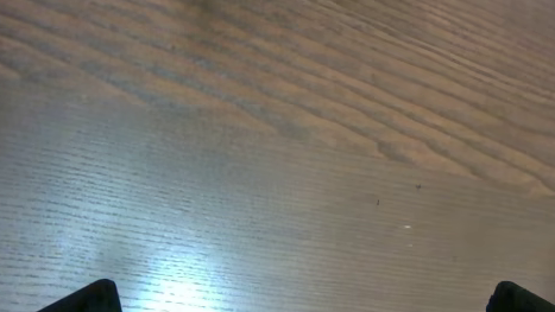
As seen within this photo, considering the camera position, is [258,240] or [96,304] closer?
[96,304]

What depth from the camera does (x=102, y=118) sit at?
0.25m

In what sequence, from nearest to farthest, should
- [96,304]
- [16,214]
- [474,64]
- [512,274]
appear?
[96,304] → [16,214] → [474,64] → [512,274]

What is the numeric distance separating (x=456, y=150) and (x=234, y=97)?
0.19 m

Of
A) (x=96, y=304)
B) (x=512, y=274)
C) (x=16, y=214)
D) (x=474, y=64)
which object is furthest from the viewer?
(x=512, y=274)

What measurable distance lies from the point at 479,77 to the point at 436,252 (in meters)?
0.15

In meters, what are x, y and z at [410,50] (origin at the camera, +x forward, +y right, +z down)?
(0.289, 0.101, -0.080)

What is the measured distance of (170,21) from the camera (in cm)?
25.1

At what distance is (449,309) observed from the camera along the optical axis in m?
0.35

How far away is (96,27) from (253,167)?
0.13 meters

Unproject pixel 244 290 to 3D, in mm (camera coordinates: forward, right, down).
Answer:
(299, -25, 105)

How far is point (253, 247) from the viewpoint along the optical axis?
294mm

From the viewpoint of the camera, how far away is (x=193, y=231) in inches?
11.08

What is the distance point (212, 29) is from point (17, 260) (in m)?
0.20

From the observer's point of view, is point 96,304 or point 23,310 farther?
point 23,310

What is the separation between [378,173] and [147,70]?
184mm

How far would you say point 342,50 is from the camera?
0.912 ft

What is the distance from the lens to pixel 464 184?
32.3 centimetres

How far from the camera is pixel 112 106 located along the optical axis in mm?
254

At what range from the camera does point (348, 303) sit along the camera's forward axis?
32.2 cm

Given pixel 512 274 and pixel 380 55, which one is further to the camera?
pixel 512 274

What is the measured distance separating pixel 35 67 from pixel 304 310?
25.8 cm

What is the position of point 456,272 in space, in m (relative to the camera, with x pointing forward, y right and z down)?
(0.341, 0.165, 0.107)
